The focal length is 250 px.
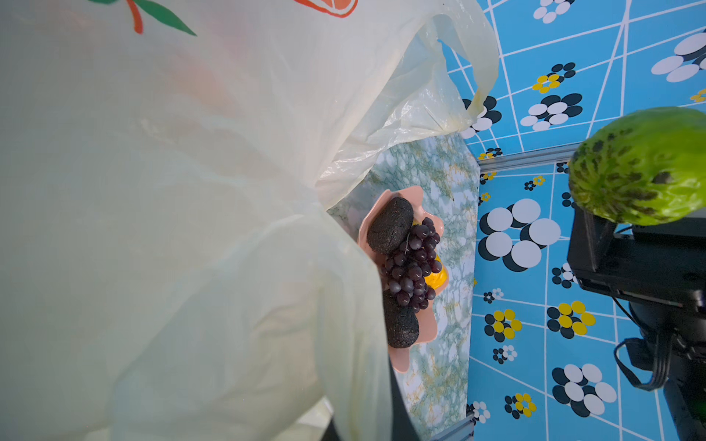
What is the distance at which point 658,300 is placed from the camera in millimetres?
179

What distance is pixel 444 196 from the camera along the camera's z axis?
631mm

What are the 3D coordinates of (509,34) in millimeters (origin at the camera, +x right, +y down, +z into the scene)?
(283, -319, 496)

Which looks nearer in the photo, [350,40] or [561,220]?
[350,40]

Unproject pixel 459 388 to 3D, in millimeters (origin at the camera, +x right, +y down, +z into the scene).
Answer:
(234, 441, 632)

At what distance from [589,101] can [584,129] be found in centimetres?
10.1

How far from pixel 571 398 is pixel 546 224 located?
0.405 meters

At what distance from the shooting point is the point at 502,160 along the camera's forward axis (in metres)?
0.842

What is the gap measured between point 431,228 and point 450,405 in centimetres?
48.6

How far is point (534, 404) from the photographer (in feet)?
2.032

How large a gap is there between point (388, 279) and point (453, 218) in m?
0.366

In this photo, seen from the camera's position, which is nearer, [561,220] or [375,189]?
[375,189]

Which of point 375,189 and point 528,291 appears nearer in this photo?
point 375,189

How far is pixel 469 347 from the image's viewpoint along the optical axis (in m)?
0.744

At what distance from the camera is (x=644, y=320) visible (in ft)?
0.681

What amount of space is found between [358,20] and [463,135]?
0.721 metres

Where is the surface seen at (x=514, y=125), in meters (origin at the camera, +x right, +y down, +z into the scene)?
(0.420, -0.212, 0.713)

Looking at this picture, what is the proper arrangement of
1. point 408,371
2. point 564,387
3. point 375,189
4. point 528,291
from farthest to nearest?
1. point 528,291
2. point 564,387
3. point 408,371
4. point 375,189

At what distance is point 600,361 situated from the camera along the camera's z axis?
0.573 meters

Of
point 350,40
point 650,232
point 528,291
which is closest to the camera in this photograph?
point 350,40

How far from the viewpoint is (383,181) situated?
446mm

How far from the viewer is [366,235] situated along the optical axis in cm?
36.4

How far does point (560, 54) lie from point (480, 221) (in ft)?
1.585
